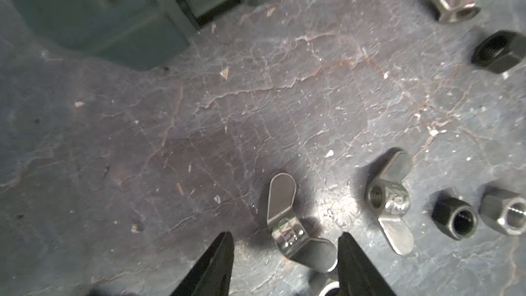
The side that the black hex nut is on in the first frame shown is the right.
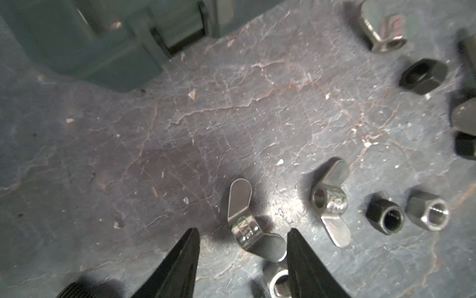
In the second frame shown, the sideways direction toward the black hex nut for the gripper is right.
